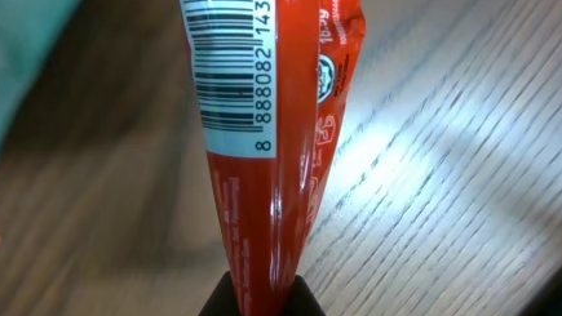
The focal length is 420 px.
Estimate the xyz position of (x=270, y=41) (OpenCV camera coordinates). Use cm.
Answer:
(-0.2, -1.7, 6.2)

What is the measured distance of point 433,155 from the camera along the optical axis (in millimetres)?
178

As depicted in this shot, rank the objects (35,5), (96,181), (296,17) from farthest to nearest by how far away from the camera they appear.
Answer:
(96,181)
(35,5)
(296,17)

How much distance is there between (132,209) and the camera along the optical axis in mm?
171

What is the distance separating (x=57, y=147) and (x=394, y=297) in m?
0.161

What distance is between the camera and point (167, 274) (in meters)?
0.182

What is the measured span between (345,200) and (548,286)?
0.374ft

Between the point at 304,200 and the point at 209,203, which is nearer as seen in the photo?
the point at 304,200

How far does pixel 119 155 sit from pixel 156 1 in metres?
0.060

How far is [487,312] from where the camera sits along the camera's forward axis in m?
0.208

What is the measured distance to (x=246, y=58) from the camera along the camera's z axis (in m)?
0.062

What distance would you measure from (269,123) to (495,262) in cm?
17.7

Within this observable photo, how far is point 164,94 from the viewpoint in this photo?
15.7 cm

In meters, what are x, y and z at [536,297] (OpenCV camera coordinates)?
(0.124, 0.068, 0.208)

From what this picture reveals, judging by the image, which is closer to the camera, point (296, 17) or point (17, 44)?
point (296, 17)

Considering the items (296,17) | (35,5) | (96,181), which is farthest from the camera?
(96,181)

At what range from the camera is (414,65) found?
164 millimetres

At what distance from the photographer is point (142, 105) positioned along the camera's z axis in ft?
0.518

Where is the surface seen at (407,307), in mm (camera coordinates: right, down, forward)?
(60, 71, 202)

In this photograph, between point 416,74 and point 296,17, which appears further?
point 416,74

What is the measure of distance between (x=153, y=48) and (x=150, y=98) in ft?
0.062

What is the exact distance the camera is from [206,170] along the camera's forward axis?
169 mm

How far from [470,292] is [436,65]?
0.365 feet
